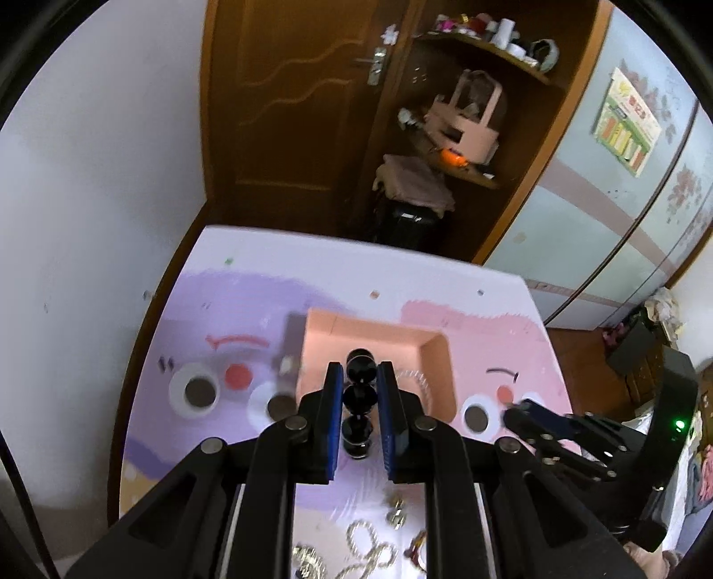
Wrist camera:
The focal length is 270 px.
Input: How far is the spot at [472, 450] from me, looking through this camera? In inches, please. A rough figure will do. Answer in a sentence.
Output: The estimated depth of the spot at [472, 450] from the camera is 3 in.
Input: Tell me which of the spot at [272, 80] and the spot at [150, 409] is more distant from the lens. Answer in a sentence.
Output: Comparing how far the spot at [272, 80] and the spot at [150, 409] are from the camera, the farther is the spot at [272, 80].
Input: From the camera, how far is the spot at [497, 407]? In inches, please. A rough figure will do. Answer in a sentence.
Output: The distance between the lens and the spot at [497, 407] is 13 in.
